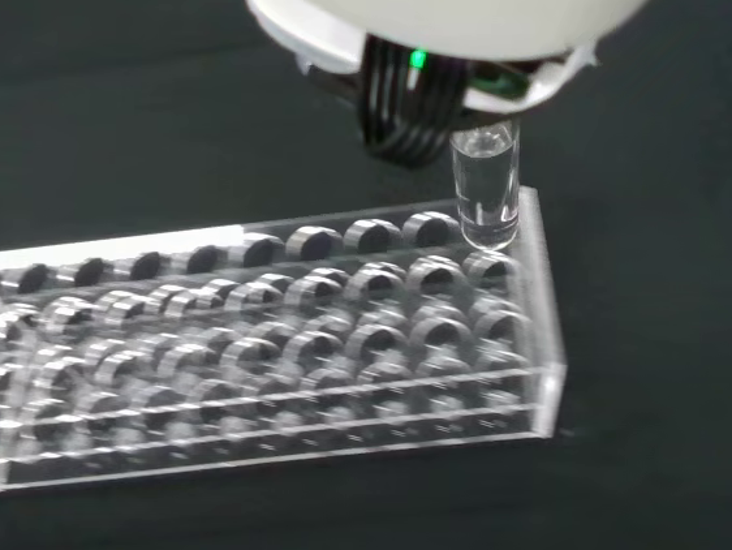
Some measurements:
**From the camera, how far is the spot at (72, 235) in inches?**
17.0 inches.

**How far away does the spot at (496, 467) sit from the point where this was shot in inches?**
13.4 inches.

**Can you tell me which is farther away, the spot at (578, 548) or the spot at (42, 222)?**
The spot at (42, 222).

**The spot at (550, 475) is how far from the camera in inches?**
13.3 inches.

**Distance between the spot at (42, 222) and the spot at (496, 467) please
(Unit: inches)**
10.9 inches.

